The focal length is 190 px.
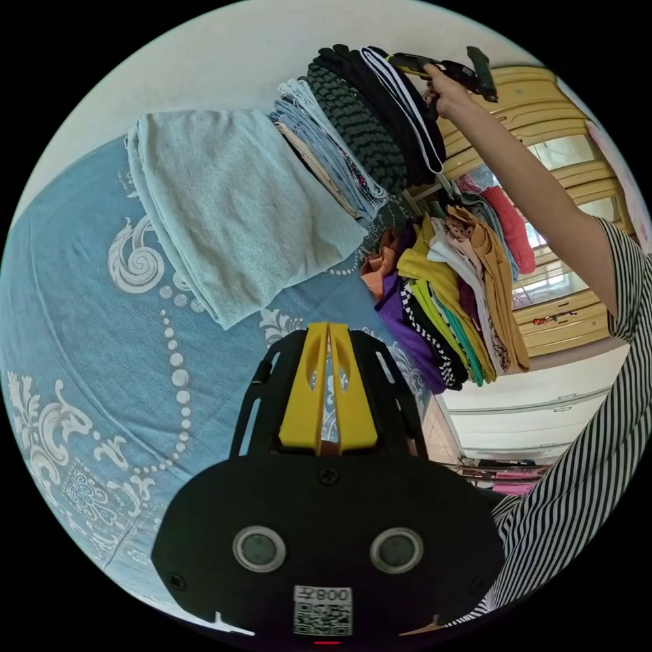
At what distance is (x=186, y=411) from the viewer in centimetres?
21.7

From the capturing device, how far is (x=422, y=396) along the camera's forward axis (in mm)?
591

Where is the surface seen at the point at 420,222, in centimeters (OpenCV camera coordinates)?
(33.1, -38.9, 57.2)

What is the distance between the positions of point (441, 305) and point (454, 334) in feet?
0.330

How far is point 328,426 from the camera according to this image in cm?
35.1

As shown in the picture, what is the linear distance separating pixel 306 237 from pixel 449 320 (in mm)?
415

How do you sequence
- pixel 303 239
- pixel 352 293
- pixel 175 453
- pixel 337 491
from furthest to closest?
pixel 352 293 → pixel 303 239 → pixel 175 453 → pixel 337 491

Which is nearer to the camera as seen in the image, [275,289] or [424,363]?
[275,289]

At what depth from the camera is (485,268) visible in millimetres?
325

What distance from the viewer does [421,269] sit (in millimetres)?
407

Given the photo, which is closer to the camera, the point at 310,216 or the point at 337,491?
the point at 337,491

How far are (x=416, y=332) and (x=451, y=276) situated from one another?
0.604 feet

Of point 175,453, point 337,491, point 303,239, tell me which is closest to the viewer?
point 337,491

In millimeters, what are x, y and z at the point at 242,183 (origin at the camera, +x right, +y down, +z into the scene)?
(-158, -272, 267)

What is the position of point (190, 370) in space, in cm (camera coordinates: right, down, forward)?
(-20.1, 5.7, 23.3)

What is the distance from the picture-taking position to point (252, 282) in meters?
0.274

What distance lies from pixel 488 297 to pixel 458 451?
13.590 ft

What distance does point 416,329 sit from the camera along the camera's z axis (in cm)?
51.4

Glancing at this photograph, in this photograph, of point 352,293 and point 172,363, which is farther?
point 352,293

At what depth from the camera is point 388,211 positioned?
2.301 ft

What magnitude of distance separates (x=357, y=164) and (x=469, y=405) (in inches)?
110.93

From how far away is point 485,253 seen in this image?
0.316 meters

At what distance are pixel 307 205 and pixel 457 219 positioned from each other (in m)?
0.442
